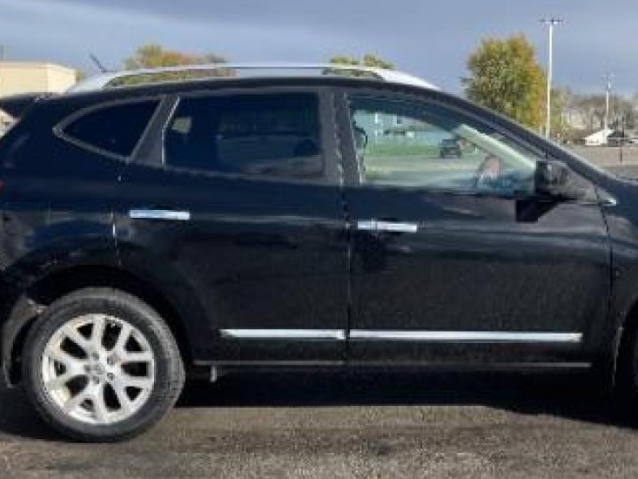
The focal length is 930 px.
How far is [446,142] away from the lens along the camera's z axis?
4.68 meters

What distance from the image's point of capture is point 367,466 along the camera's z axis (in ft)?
14.1

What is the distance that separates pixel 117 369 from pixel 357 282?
1.27 metres

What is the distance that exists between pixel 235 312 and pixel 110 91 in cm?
133

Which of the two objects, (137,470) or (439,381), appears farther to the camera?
(439,381)

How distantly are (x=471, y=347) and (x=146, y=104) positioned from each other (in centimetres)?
206

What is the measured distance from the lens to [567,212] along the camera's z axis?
454cm

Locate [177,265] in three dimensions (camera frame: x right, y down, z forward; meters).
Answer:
(-0.69, 0.13, 4.60)

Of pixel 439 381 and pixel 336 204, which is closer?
pixel 336 204

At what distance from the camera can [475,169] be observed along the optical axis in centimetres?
464

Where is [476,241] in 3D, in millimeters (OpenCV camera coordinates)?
(772, 11, 4529)

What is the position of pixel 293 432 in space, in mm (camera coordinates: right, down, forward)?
(-131, 1003, 4800)

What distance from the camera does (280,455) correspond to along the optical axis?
447cm

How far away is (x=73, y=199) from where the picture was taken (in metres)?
4.64

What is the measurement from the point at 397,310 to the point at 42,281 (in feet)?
5.79

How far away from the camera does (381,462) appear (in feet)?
14.3

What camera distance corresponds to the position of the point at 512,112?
5871cm

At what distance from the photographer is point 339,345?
466 centimetres

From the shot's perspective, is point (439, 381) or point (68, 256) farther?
point (439, 381)

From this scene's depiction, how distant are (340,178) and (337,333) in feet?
2.52

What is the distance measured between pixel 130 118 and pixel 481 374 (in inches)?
104
